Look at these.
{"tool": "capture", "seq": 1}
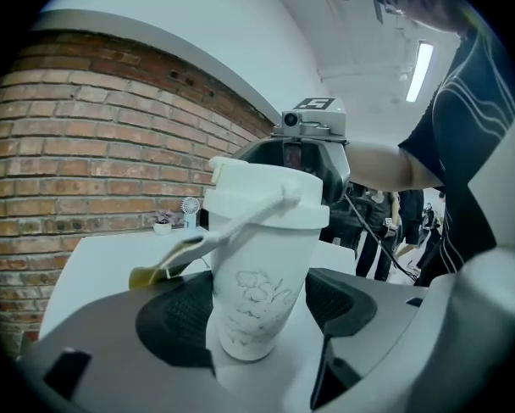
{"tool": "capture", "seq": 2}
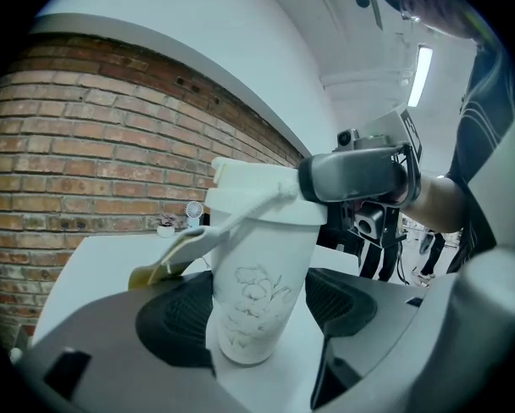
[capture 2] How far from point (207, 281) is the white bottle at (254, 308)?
Around 1.3 inches.
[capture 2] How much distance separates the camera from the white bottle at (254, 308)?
Depth: 2.6 inches.
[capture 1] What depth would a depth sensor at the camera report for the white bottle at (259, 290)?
That's 2.5 inches.
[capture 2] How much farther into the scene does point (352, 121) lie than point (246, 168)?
by 86.0 inches
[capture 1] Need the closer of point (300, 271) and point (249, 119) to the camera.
Point (300, 271), it seems.
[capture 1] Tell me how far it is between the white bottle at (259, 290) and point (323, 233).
I get 46.8 inches.
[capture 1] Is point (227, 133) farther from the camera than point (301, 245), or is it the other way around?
The more distant is point (227, 133).
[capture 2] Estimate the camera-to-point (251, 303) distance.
Close to 2.6 inches.
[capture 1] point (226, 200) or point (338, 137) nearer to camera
Point (226, 200) is in front.
